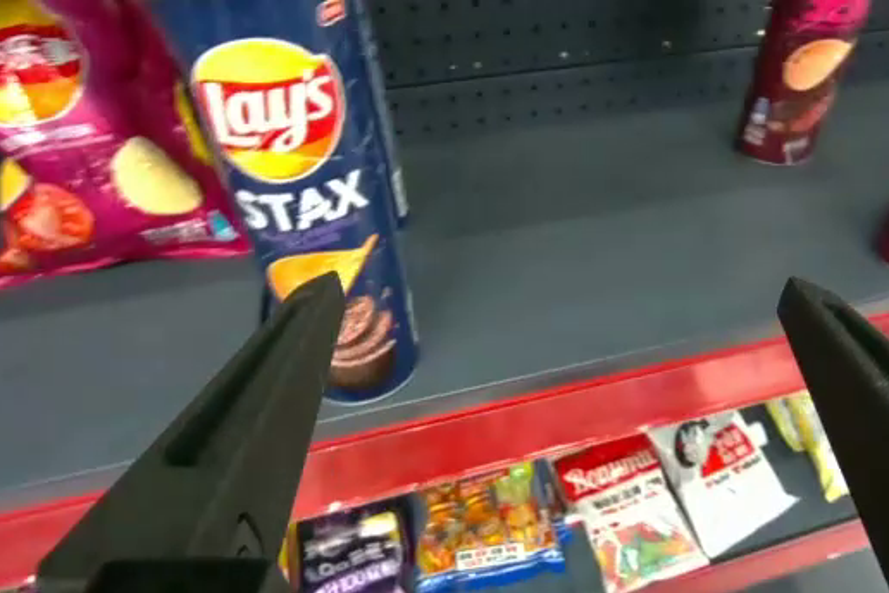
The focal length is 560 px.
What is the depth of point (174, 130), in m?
0.39
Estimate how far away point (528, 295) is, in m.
0.35
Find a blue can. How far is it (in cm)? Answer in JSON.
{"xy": [276, 61], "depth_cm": 17.2}
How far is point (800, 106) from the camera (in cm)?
43.9
